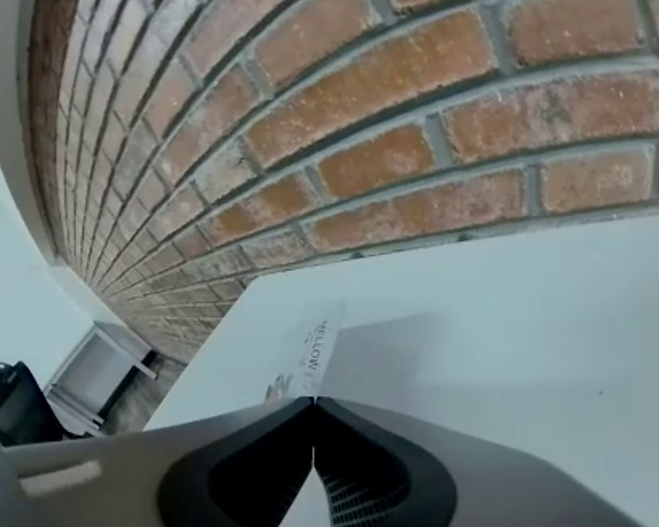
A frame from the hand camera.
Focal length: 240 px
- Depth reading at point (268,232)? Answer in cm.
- ~31.6 cm
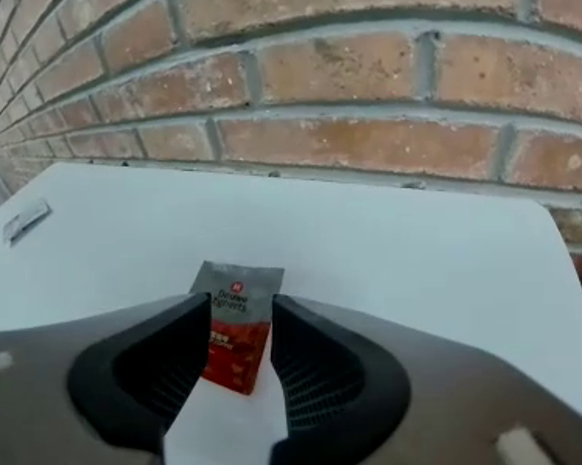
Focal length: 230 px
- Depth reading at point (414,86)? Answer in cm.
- ~13.0 cm
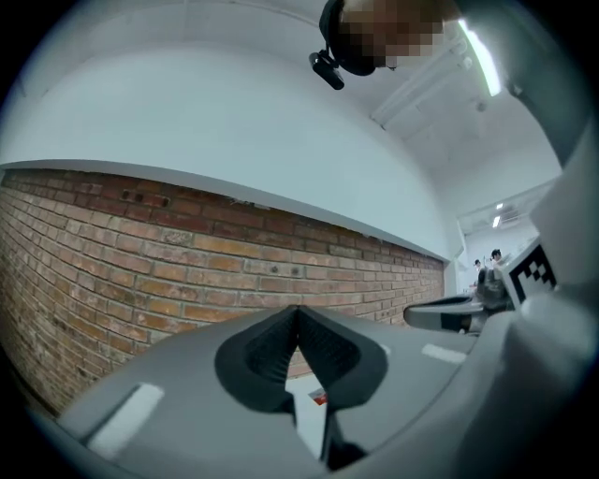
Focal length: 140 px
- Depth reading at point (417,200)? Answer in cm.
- ~106.3 cm
